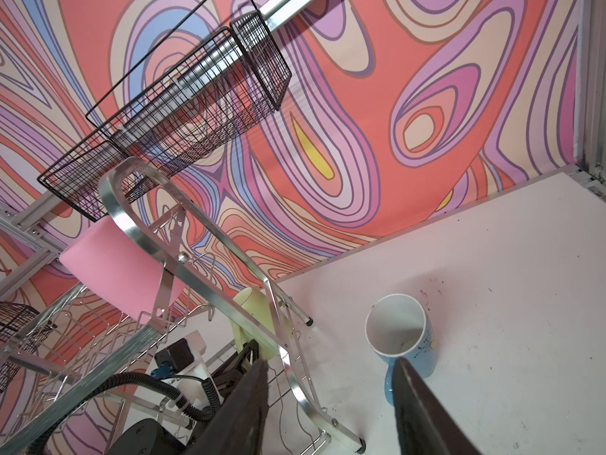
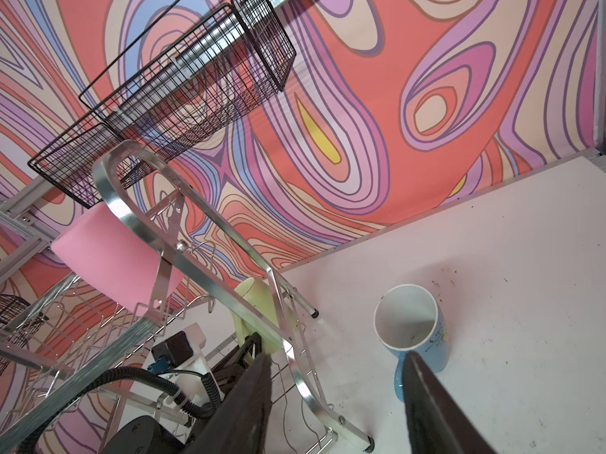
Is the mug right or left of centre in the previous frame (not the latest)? right
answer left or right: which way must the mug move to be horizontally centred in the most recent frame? left
